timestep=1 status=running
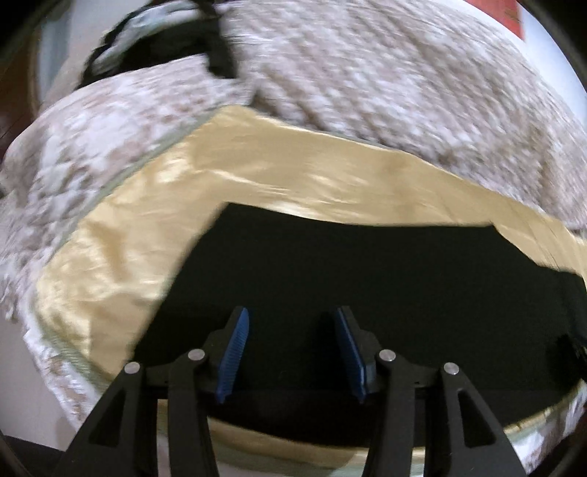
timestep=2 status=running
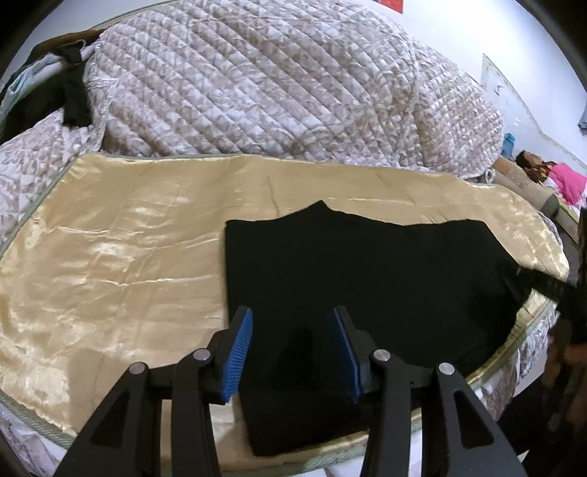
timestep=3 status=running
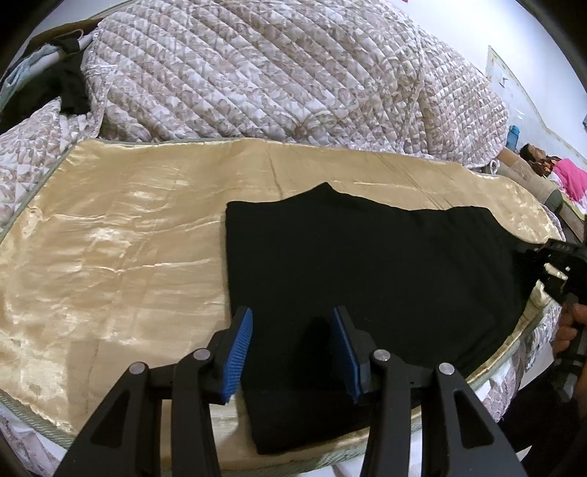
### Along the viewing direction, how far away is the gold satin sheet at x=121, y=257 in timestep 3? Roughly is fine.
About 0.17 metres

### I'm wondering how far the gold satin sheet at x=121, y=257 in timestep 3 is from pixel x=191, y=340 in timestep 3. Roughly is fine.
About 0.12 metres

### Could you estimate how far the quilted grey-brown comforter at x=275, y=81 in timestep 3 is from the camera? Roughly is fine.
About 0.38 metres

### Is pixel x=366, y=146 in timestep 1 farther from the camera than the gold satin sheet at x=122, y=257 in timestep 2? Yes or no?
Yes

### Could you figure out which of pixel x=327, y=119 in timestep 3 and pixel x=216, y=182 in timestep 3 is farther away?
Pixel x=327, y=119 in timestep 3

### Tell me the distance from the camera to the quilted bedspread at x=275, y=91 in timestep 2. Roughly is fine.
About 0.40 metres

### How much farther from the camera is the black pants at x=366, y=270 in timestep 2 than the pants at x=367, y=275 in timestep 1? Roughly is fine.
0.04 metres

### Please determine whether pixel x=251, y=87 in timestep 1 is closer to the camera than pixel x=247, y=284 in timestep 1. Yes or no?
No

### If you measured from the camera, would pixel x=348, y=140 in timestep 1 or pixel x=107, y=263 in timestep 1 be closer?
Pixel x=107, y=263 in timestep 1

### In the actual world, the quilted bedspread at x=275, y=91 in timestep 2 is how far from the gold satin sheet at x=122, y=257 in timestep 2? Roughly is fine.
About 0.44 metres

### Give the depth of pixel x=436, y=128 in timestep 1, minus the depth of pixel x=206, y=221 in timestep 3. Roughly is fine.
0.14 metres

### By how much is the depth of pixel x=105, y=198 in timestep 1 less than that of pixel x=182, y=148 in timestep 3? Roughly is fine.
0.18 metres

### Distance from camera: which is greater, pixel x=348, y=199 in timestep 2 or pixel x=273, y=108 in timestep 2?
Pixel x=273, y=108 in timestep 2

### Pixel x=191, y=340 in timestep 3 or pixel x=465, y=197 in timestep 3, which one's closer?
Pixel x=191, y=340 in timestep 3

